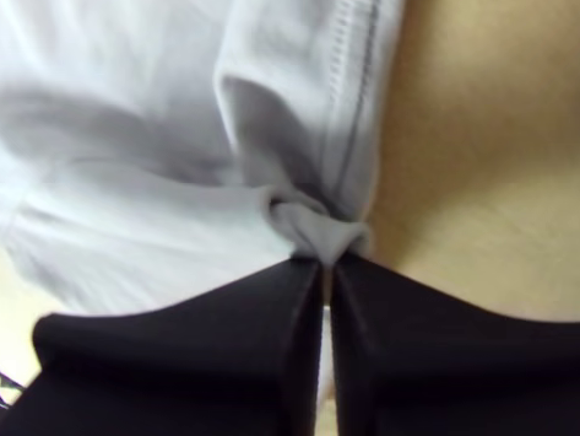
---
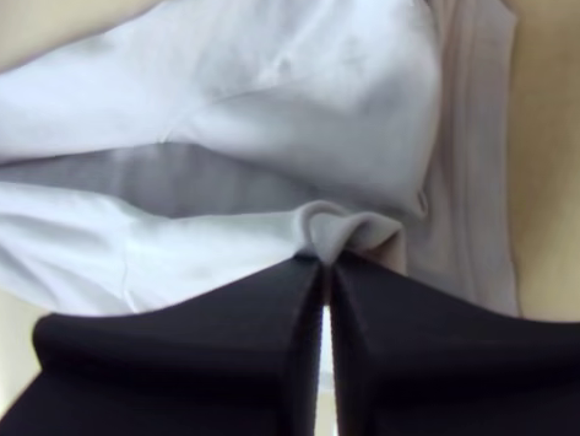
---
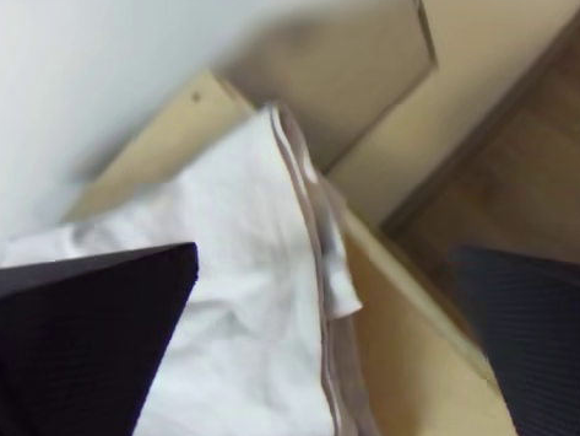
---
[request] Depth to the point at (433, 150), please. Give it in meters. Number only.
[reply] 0.889
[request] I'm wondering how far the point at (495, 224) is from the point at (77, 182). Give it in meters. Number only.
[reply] 0.945
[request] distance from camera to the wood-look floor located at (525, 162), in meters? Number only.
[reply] 0.979
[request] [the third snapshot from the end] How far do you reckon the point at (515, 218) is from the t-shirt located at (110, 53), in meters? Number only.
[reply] 0.136
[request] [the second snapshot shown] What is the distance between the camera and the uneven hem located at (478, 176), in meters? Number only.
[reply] 0.168
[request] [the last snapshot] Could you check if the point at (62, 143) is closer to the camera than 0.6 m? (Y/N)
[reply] Y.
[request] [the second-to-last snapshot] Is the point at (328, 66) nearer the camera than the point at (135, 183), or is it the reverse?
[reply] point at (328, 66)
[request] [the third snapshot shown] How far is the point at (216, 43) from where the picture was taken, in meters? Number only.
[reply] 0.375
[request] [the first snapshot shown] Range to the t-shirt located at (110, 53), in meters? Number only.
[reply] 0.120
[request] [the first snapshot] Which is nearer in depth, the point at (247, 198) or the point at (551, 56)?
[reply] point at (551, 56)
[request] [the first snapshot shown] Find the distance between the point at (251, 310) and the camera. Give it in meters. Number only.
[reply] 0.064
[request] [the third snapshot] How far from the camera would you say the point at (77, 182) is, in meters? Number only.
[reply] 0.388
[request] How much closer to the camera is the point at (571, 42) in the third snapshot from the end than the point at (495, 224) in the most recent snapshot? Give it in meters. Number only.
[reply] 0.897
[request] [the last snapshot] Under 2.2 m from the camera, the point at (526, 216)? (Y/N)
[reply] Y.
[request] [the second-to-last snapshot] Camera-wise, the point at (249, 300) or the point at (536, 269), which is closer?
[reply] point at (249, 300)
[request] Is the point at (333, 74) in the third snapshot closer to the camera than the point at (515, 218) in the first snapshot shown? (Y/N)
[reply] N.
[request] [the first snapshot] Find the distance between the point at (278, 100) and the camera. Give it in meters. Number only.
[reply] 0.107
